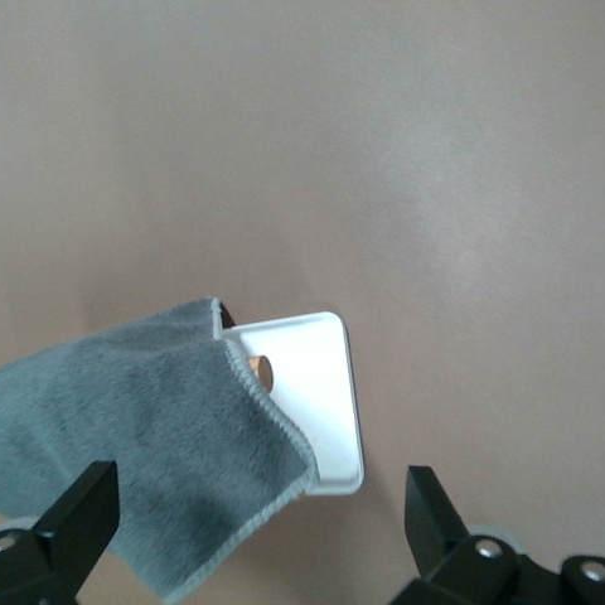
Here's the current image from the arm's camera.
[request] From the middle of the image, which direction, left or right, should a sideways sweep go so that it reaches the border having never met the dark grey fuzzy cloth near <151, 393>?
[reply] right
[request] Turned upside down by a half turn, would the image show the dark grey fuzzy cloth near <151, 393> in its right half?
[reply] yes
